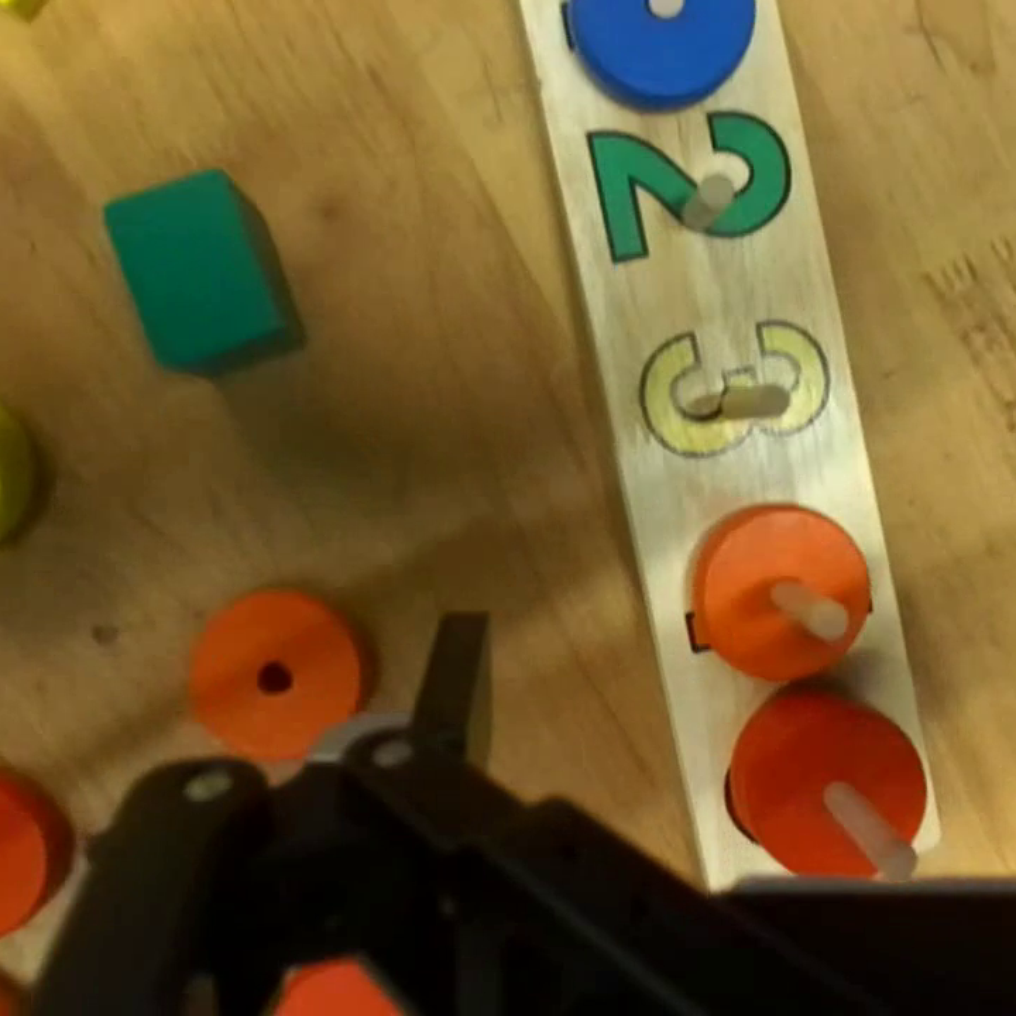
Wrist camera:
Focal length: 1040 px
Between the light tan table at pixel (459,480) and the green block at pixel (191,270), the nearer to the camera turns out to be the green block.
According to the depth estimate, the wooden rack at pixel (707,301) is 22.0 centimetres from the camera.
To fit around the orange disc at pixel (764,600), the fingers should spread 3.8 centimetres.
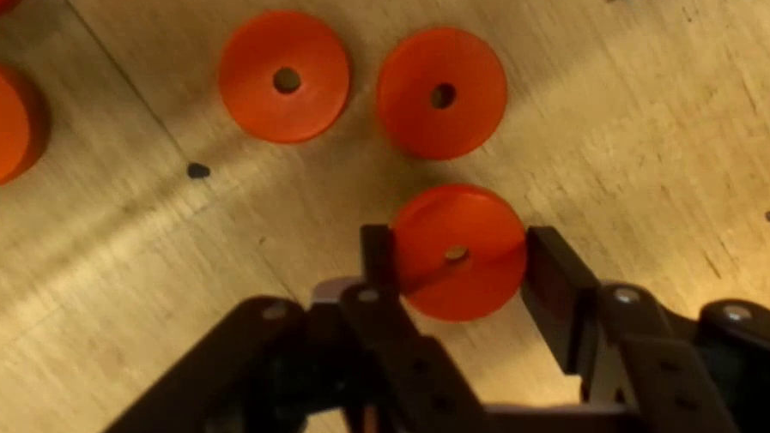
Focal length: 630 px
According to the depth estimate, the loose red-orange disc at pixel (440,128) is 17.6 centimetres from the camera.
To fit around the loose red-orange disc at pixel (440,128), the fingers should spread 3.6 centimetres.
